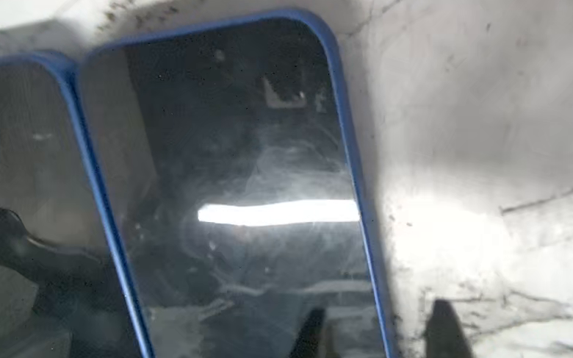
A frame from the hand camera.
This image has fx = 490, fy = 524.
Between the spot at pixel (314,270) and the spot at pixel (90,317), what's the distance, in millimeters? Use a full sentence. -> The distance of the spot at pixel (314,270) from the spot at pixel (90,317) is about 73 mm.
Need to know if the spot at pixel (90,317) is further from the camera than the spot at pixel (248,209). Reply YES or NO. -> YES
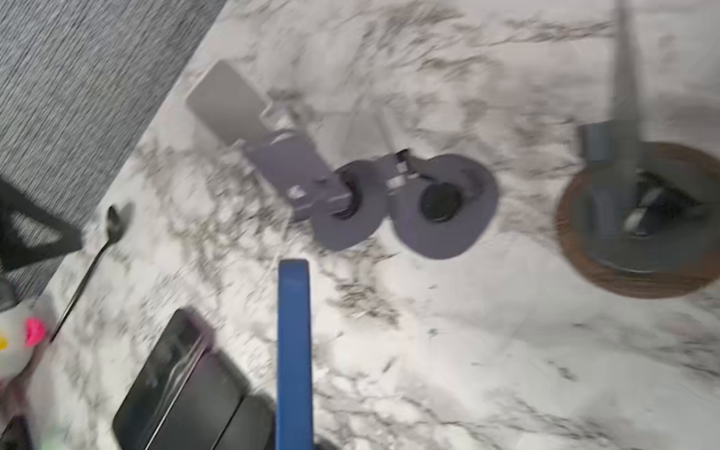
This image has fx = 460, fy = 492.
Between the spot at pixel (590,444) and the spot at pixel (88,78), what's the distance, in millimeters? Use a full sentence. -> The distance of the spot at pixel (590,444) from the spot at pixel (88,78) is about 759 mm.
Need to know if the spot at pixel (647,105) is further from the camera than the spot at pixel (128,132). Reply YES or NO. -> NO
